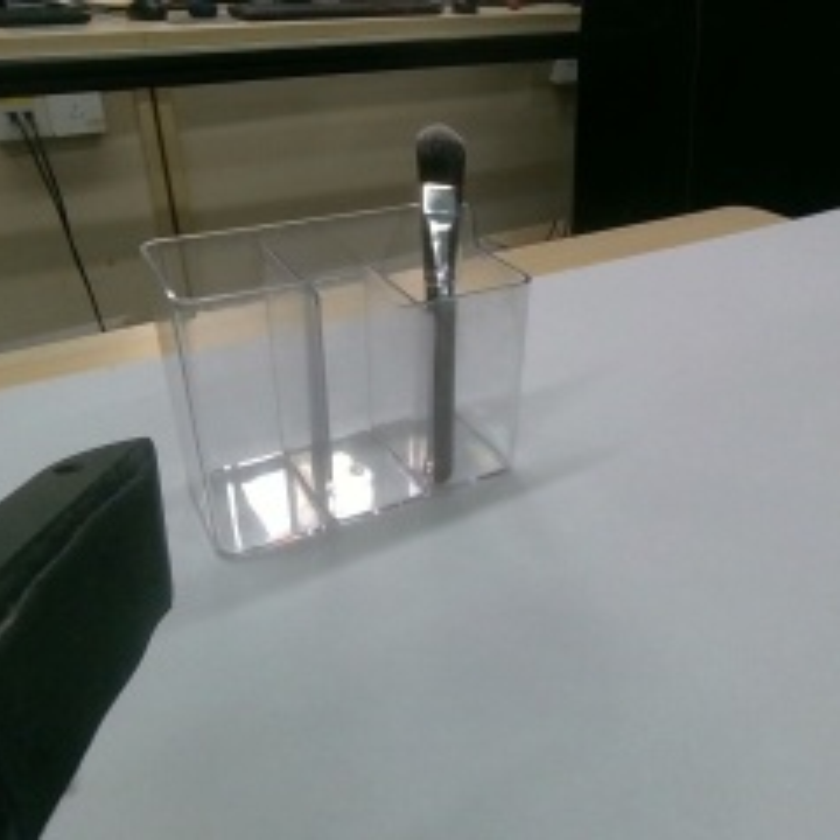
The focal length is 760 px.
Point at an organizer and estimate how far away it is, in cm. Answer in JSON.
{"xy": [309, 358], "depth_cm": 24.9}
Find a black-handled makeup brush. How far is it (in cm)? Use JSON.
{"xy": [439, 145], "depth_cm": 30.0}
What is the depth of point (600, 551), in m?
0.280
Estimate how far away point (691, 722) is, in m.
0.218
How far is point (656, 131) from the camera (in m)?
1.434
